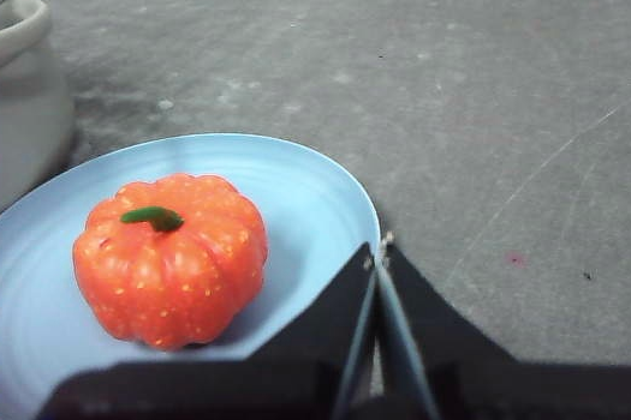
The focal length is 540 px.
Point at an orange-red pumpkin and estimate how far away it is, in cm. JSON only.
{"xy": [170, 257], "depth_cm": 22.0}
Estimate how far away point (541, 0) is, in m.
0.637
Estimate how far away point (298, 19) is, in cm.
58.9
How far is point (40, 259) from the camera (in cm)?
28.5
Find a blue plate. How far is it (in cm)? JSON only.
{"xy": [298, 191], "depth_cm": 33.0}
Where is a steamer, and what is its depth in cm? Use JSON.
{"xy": [18, 95], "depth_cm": 28.1}
